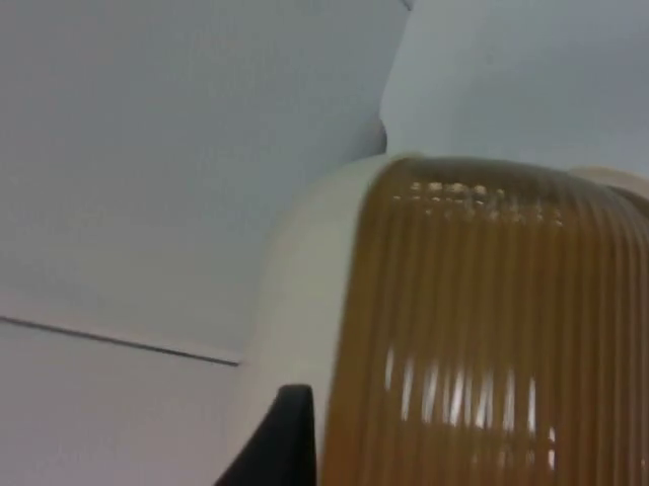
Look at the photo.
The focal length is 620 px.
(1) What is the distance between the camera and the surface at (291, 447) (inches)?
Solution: 3.6 in
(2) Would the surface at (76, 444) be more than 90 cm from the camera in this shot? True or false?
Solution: false
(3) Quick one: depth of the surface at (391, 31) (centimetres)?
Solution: 63.9 cm
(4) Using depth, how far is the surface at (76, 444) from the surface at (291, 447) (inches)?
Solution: 16.7 in
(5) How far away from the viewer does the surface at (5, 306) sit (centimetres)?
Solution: 39.8 cm
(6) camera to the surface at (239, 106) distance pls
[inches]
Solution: 20.2 in
